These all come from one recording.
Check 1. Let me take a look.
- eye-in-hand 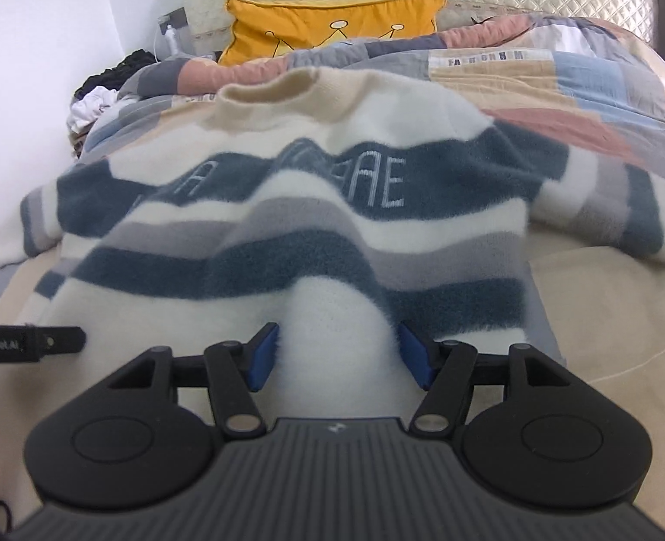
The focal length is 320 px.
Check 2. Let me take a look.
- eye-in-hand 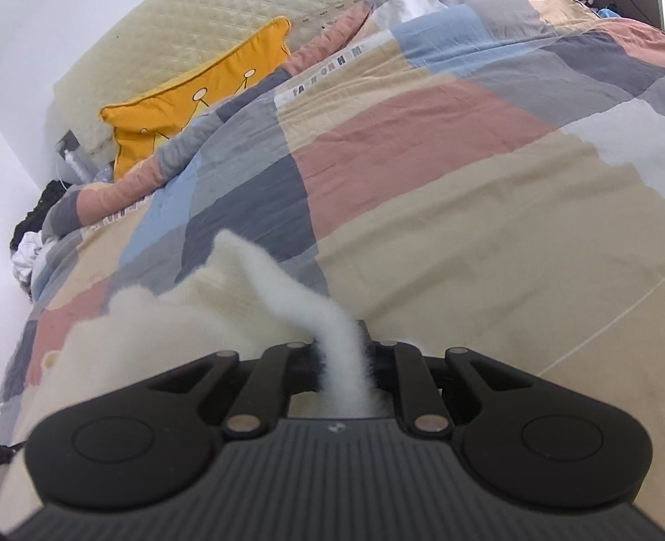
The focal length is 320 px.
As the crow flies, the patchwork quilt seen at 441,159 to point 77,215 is 727mm.
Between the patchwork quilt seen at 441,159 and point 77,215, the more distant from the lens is point 77,215.
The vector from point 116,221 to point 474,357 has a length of 704mm.
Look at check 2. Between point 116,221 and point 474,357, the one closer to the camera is point 474,357.
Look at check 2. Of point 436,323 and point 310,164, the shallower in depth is point 436,323.
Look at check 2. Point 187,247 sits 349mm from the camera.
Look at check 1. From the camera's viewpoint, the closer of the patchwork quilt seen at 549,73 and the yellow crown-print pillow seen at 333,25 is the patchwork quilt.
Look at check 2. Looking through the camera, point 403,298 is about 174mm away.
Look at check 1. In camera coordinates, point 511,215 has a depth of 172mm.
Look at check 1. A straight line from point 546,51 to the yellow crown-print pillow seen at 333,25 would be 537mm long.
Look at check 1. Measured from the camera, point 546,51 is 379mm away.
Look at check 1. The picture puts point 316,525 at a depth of 35mm.
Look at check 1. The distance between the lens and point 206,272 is 189mm.
